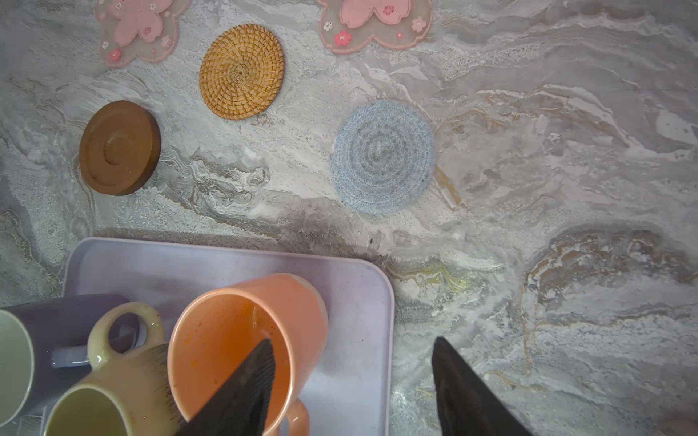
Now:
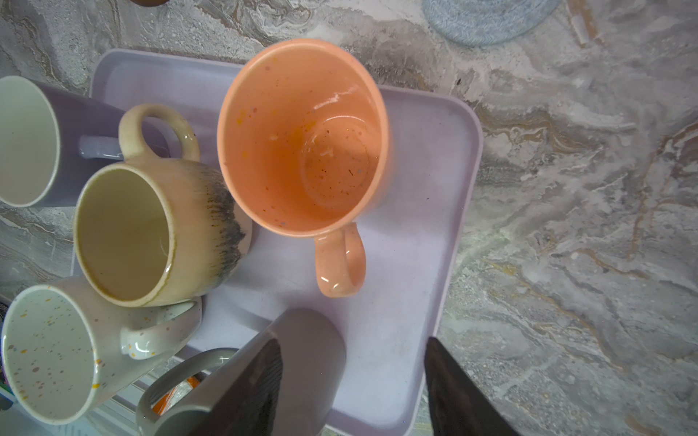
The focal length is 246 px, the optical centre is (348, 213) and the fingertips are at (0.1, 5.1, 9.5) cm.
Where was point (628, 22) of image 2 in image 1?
[479, 191]
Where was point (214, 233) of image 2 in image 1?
[172, 426]
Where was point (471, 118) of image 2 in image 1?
[381, 276]
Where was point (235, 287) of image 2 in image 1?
out of view
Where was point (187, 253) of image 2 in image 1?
out of view
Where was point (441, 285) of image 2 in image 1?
[384, 420]
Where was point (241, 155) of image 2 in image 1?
[190, 366]
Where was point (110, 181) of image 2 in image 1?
[77, 400]
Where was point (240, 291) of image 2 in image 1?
out of view
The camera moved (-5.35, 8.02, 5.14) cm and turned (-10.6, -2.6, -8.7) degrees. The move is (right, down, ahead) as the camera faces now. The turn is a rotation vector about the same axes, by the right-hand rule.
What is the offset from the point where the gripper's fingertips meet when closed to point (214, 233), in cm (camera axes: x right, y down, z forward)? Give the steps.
Match in image 1: (172, 426)
Lens distortion: small, but non-square pixels can throw off triangulation
Estimated depth ≈ 16.6 cm
Right of the camera = (x - centre x) · depth / focal length = (214 - 348) · 16.6 / 246 = -9.0 cm
Down from the camera = (y - centre y) · depth / focal length = (233 - 213) · 16.6 / 246 = 1.3 cm
Offset = (right, down, depth) - fingertips = (-9.0, 1.3, 16.6) - (0.1, 5.1, 9.5) = (-9.1, -3.8, 7.1) cm
Between the fingers? no
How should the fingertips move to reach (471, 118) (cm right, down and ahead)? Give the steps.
Match in image 1: (381, 276)
Lens distortion: small, but non-square pixels can throw off triangulation
Estimated depth ≈ 17.7 cm
Right of the camera ≈ 8.8 cm
Down from the camera ≈ -6.4 cm
Offset = (right, down, depth) - fingertips = (8.8, -6.4, 17.7) - (0.1, 5.1, 9.5) = (8.7, -11.5, 8.2) cm
Between the fingers? no
